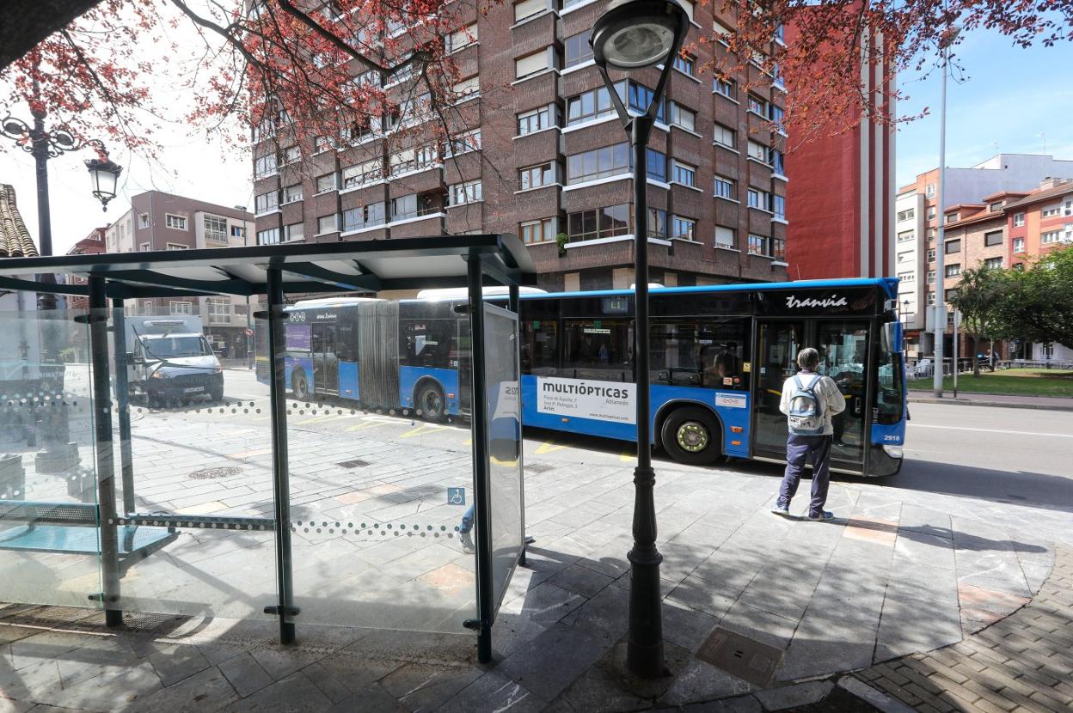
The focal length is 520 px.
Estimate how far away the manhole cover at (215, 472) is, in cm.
359.2
